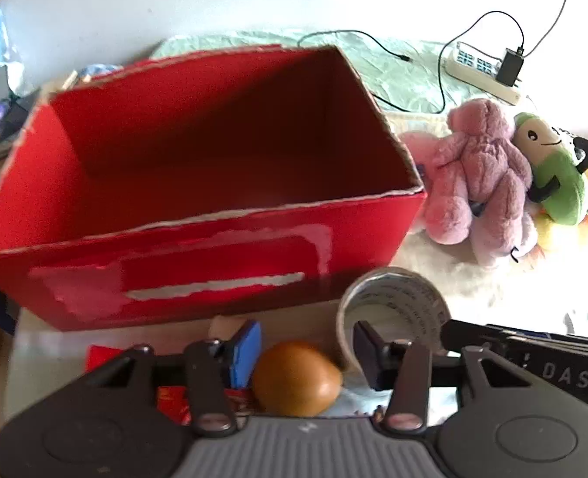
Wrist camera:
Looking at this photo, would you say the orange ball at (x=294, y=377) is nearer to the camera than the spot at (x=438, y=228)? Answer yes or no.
Yes

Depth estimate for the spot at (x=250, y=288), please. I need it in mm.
About 218 millimetres.

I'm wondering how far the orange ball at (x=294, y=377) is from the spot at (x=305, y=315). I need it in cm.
It comes to 7 centimetres.

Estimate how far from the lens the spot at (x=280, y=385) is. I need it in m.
Maybe 0.19 metres.

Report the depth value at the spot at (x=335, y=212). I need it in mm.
It's 164 millimetres away.

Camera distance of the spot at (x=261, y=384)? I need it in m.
I'd estimate 0.20 metres.

